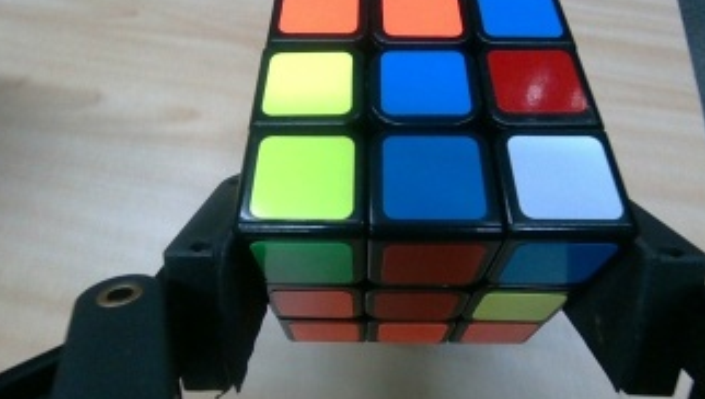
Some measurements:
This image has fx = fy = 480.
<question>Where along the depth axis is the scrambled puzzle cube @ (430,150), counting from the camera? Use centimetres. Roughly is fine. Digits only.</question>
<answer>7</answer>
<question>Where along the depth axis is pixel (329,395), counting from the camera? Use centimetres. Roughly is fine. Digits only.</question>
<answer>15</answer>
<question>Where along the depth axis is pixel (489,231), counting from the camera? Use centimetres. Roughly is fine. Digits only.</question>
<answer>6</answer>
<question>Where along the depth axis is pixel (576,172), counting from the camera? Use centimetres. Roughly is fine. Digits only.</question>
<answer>7</answer>
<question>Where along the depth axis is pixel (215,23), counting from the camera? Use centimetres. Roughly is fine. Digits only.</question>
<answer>26</answer>
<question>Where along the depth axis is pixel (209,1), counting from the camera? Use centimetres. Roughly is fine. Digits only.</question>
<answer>27</answer>
